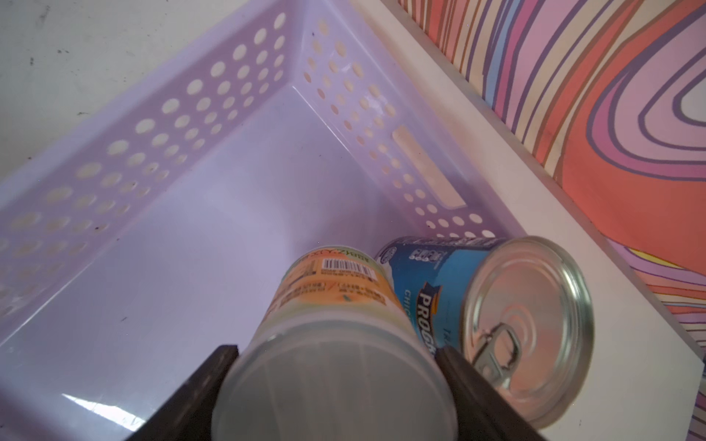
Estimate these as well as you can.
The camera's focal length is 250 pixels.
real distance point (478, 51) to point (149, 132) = 11.9 inches
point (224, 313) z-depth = 7.2 inches
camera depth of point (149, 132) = 5.1 inches
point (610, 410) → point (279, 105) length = 19.8 inches
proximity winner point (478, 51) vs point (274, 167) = Point (274, 167)
